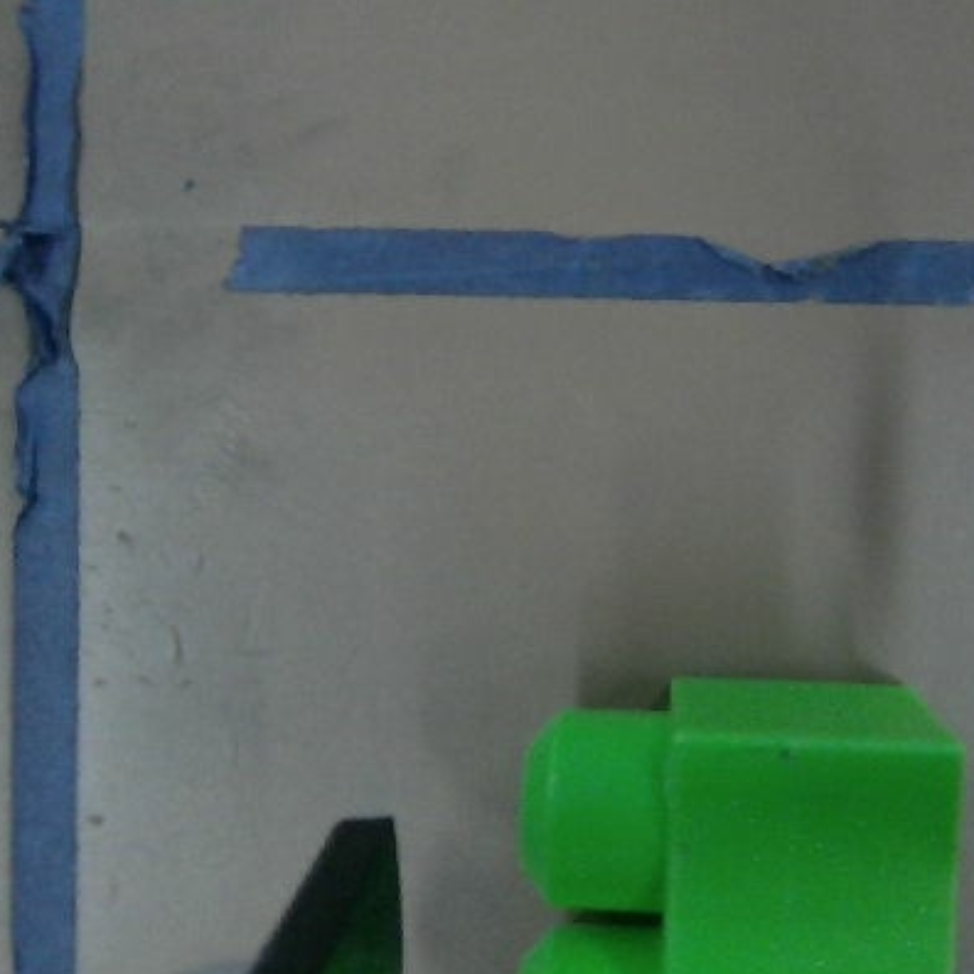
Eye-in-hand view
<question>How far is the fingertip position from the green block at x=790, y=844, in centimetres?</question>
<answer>1.6cm</answer>
